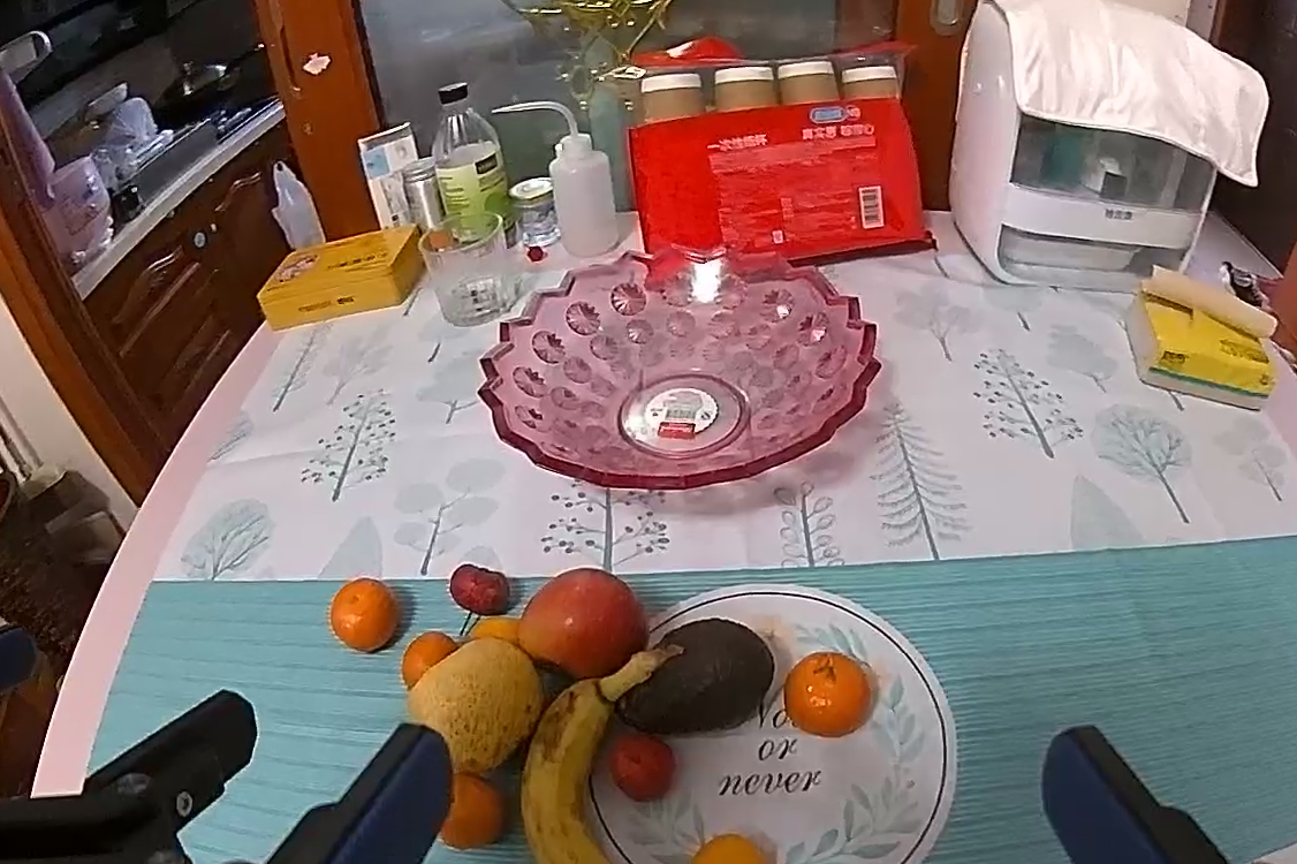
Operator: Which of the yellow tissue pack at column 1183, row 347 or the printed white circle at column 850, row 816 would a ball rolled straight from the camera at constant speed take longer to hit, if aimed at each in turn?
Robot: the yellow tissue pack
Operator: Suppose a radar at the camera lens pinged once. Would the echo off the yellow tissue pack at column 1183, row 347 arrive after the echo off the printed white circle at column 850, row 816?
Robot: yes
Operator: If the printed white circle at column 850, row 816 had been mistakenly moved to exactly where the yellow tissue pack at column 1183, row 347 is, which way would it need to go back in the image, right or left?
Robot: left
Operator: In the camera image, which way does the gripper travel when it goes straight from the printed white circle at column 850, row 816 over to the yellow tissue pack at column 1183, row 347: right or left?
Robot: right
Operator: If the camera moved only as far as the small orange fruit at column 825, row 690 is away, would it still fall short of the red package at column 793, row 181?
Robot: yes
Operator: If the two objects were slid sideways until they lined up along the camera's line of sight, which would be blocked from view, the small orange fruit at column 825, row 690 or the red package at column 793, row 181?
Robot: the red package
